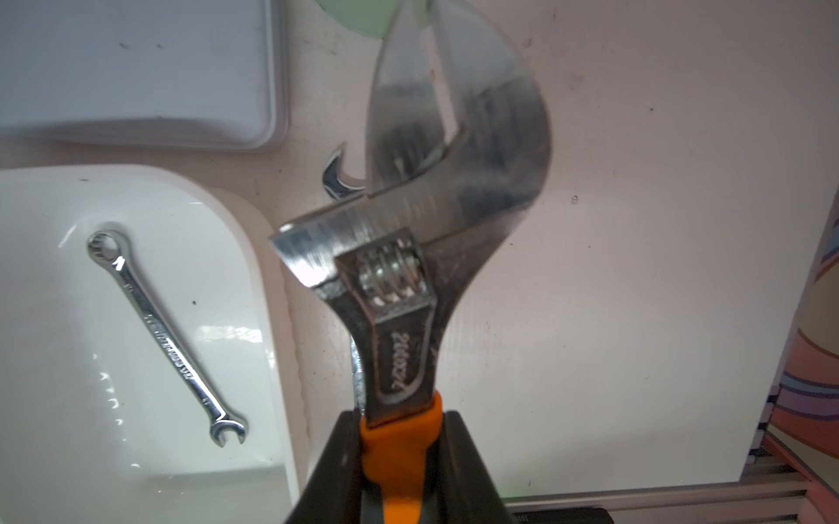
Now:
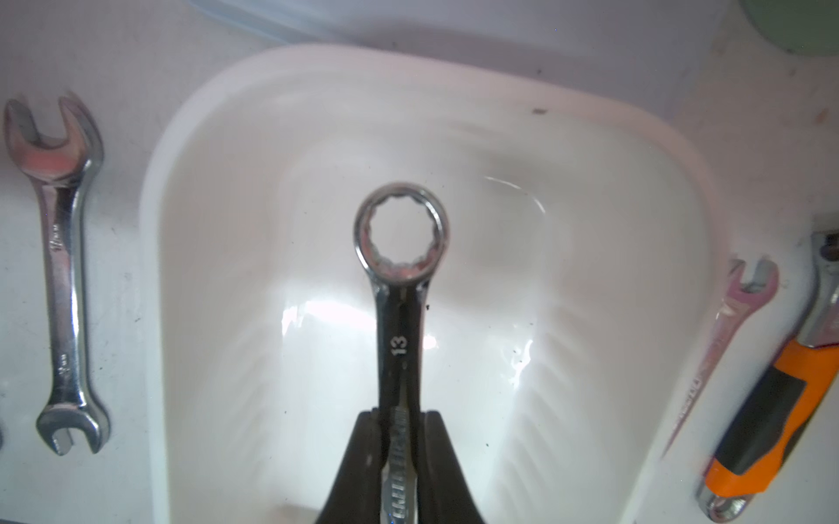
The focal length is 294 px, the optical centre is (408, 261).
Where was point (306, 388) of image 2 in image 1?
[148, 373]
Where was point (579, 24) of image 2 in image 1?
[207, 72]
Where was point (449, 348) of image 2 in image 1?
[246, 316]
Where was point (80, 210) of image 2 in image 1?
out of view
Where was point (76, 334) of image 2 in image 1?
out of view
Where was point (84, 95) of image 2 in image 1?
out of view
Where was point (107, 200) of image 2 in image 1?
out of view
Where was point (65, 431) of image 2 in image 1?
out of view
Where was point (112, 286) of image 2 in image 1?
out of view
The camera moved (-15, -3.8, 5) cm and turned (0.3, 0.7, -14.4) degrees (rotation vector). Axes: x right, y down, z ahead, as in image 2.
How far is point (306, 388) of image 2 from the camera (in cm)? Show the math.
Match in image 1: (148, 373)
Lens distortion: small, but non-square pixels can throw off triangulation
Depth ≈ 16.2 cm
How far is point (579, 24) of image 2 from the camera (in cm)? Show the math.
Match in image 1: (207, 72)
Lens distortion: small, but non-square pixels can throw off triangulation
Depth ≈ 11.1 cm
